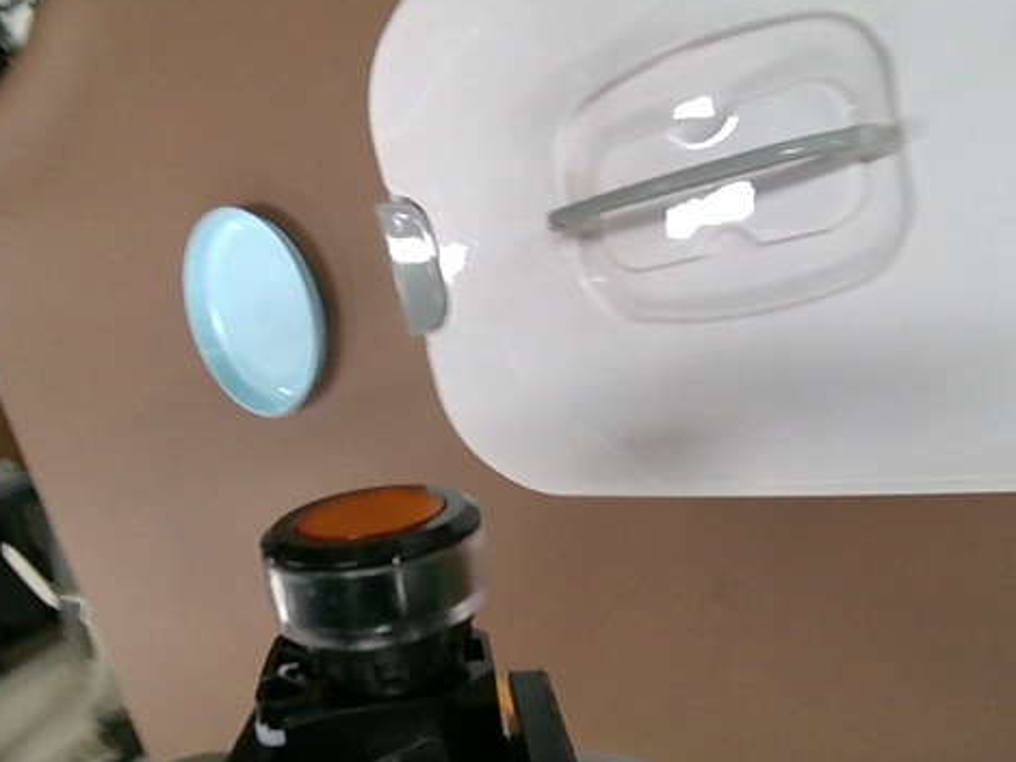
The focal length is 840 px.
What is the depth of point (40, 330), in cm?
107.3
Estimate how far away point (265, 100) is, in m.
0.670
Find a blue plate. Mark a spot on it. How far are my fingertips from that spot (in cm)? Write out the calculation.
Where the fingertips would meet: pixel (411, 711), depth ≈ 16.4 cm
Blue plate: pixel (252, 295), depth ≈ 74.4 cm
Ahead = object depth − fingertip depth = 74.4 − 16.4 = 58.0 cm
Right of the fingertips ≈ -17.9 cm
Down from the fingertips ≈ -15.8 cm
Total distance = √(ahead² + right² + down²) = √(58.0² + (-17.9)² + (-15.8)²) = 62.7 cm
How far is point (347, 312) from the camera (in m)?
0.679
